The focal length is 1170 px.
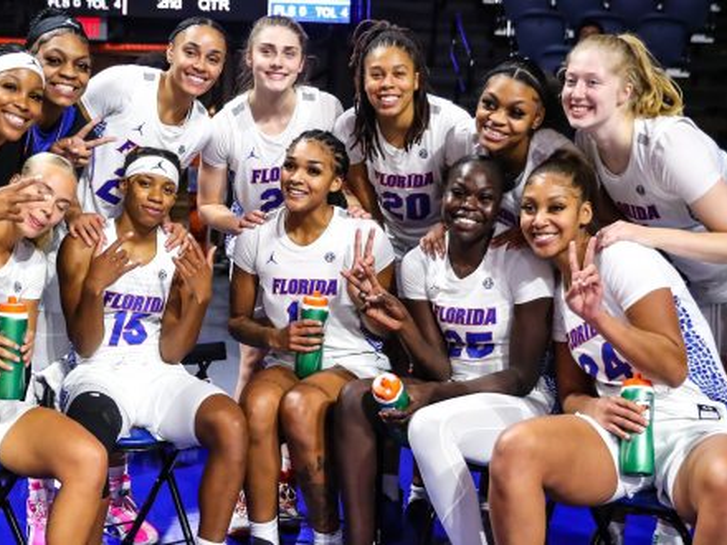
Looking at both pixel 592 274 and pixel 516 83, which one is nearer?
pixel 592 274

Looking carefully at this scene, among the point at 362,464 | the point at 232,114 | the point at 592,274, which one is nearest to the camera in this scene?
the point at 592,274

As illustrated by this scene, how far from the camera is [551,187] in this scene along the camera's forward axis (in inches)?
141

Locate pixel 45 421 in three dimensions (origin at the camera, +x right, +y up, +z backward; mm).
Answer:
(-964, -454, -3496)

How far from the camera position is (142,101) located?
464 cm

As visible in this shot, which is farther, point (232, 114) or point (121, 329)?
point (232, 114)

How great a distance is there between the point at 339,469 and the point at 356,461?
0.25ft

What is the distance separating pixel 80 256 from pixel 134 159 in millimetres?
419

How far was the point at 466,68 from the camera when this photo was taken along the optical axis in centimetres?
1116

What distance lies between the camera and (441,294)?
403 centimetres

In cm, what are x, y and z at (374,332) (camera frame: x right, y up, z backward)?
(4, -22, -422)

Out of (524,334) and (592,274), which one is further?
(524,334)

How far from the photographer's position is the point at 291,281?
4.23 metres

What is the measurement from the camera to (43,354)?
437cm

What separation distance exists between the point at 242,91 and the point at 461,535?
97.8 inches

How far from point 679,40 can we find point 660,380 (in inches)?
325

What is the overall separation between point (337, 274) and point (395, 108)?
0.66 m

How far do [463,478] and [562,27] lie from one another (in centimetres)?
807

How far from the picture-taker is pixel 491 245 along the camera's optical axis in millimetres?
4039

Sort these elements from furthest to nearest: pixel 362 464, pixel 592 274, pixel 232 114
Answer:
pixel 232 114
pixel 362 464
pixel 592 274

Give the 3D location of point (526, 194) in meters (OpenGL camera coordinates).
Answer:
(0.50, 0.24, -3.64)

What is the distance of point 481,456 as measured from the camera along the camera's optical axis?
357 centimetres

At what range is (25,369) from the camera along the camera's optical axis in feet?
12.0
